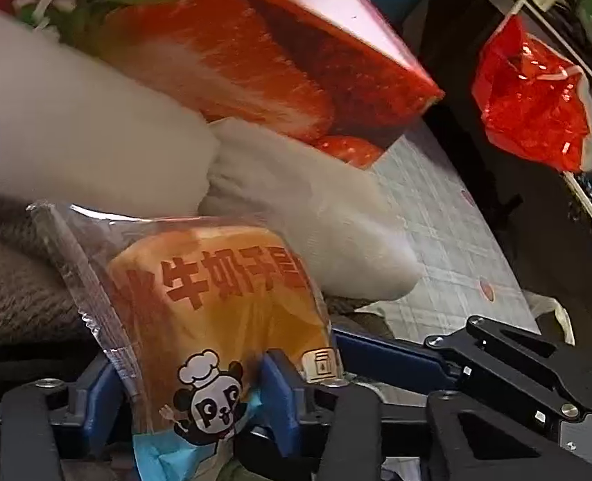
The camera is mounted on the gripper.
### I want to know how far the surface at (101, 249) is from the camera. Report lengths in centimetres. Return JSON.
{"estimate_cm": 14.2}

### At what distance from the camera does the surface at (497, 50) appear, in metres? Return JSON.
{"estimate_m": 0.491}

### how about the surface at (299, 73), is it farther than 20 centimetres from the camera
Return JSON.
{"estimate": true}

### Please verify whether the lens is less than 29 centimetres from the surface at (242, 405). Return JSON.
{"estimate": true}

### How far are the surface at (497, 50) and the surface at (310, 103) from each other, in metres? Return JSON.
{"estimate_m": 0.308}

